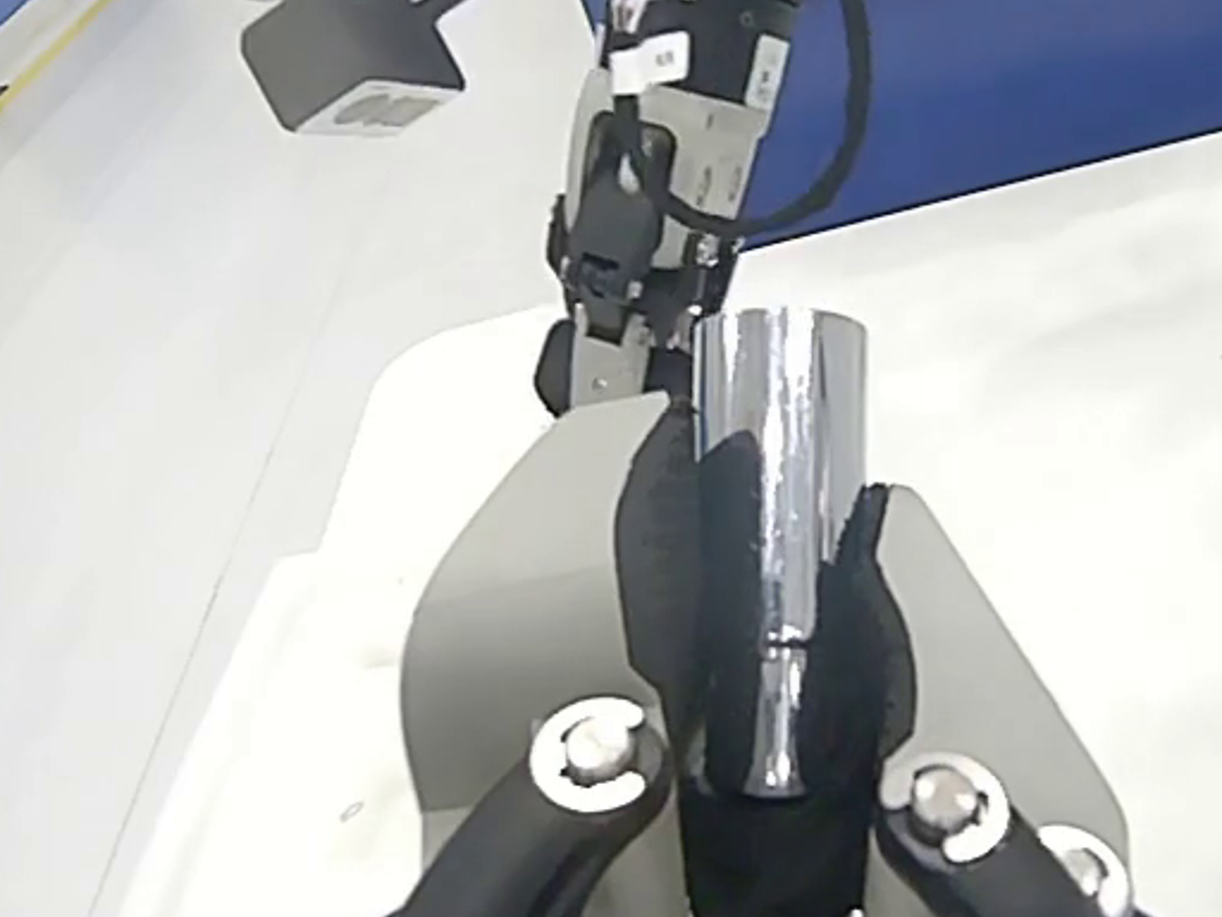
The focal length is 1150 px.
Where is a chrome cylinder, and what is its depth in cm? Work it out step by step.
Position in the image: (774, 380)
Endpoints: (780, 309), (780, 796)
Span in the image = 796 - 309 = 487 px
True span ≈ 5.4 cm
Depth = focal length × true span / span in the image = 1150 × 5.4 / 487 = 12.8 cm
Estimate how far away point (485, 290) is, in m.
2.039
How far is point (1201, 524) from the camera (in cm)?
47.6
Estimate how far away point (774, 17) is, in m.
0.323
